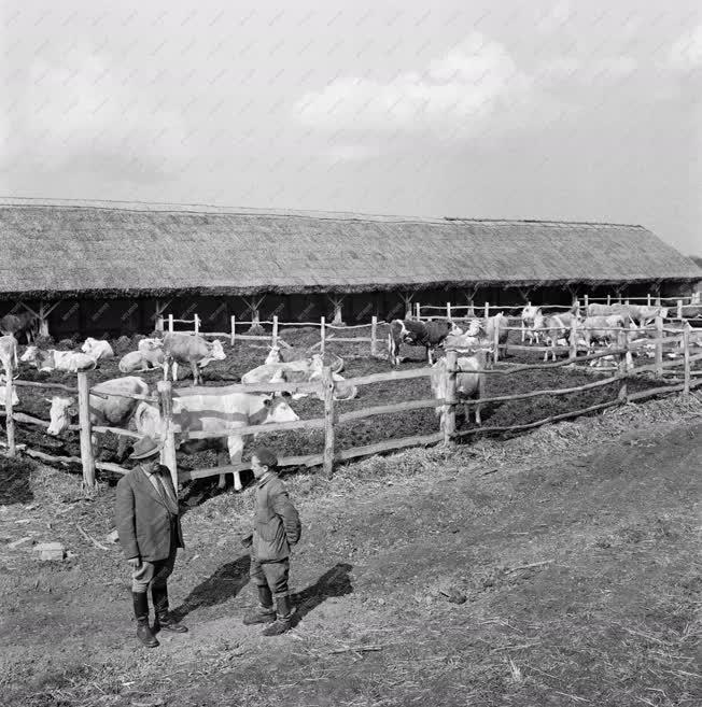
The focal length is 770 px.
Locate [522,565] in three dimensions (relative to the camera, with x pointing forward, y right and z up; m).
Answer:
(6.61, 1.47, -1.82)

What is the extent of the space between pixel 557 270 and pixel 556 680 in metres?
30.2

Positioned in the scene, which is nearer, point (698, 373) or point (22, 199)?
point (698, 373)

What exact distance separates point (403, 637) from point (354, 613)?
1.91 feet

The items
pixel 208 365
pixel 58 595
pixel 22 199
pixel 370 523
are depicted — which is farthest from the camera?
pixel 22 199

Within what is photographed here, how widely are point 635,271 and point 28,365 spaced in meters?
27.3

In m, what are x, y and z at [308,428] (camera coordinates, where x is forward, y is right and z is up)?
(11.14, -0.61, -1.09)

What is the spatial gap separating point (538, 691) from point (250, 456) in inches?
218

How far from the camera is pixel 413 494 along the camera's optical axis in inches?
338

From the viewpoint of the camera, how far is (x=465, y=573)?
6.52 metres

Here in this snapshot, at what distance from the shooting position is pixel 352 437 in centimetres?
1084

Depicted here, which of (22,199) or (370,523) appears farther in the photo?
(22,199)

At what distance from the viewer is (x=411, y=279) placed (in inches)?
1148

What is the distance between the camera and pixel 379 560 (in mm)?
6965

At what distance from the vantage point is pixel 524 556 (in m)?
6.82

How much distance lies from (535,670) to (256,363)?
15.0 m

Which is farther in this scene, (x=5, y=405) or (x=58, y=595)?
(x=5, y=405)

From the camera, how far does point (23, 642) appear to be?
562cm

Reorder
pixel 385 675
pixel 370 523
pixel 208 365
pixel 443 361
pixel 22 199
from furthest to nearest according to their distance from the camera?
pixel 22 199, pixel 208 365, pixel 443 361, pixel 370 523, pixel 385 675

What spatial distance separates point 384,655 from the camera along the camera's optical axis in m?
5.13

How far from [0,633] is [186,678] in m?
1.79

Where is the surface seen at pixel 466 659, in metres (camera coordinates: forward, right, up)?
(4.98, 0.75, -1.97)

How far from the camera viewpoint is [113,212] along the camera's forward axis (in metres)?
28.1
